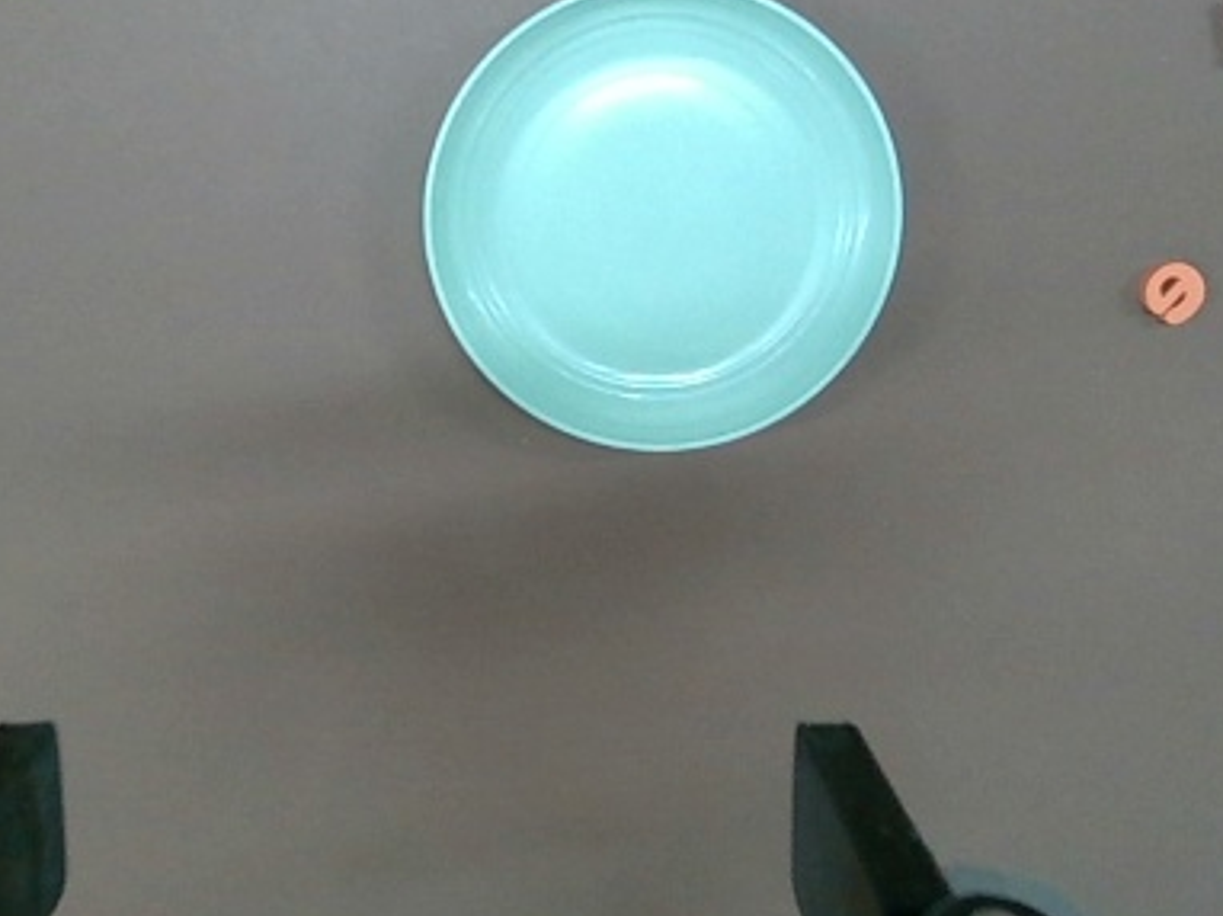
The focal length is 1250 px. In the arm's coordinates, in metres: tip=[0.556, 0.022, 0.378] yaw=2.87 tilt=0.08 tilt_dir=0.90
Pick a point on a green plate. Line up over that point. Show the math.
Green plate: at (667, 200)
Going straight down, the gripper lands at: (514, 282)
Offset right in the picture ≈ 0.065 m
Offset up in the picture ≈ 0.034 m
Picture right, in the arm's axes = (cos(yaw), sin(yaw)) = (cos(2.87), sin(2.87)) = (-0.963, 0.268)
Picture up, in the arm's axes = (-sin(yaw), cos(yaw)) = (-0.268, -0.963)
Move = offset right × picture right + offset up × picture up = 0.065 × (-0.963, 0.268) + 0.034 × (-0.268, -0.963) = (-0.072, -0.015) m
Target = tip + move = (0.556, 0.022) + (-0.072, -0.015) = (0.484, 0.007) m
Length of the move = √((-0.072)² + (-0.015)²) = 0.074 m
Lined up before the move (within 0.02 m)? 0.074 ≥ 0.02, so no
